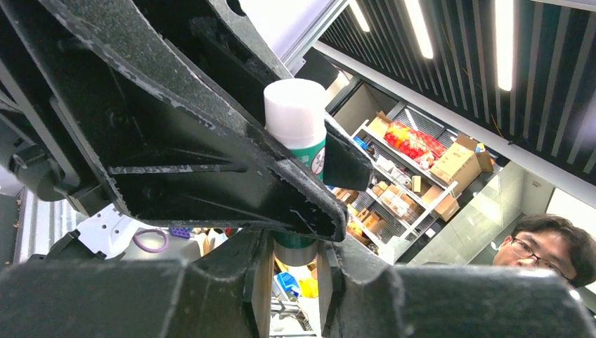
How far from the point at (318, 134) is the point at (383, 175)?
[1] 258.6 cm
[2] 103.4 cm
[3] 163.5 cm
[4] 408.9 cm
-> 4
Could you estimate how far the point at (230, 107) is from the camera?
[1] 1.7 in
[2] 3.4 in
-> 2
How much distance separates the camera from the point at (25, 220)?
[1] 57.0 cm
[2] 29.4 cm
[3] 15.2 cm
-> 1
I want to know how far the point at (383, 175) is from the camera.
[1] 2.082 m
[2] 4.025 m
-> 2
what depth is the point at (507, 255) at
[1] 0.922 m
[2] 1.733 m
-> 1
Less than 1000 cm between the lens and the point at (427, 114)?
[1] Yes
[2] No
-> 1
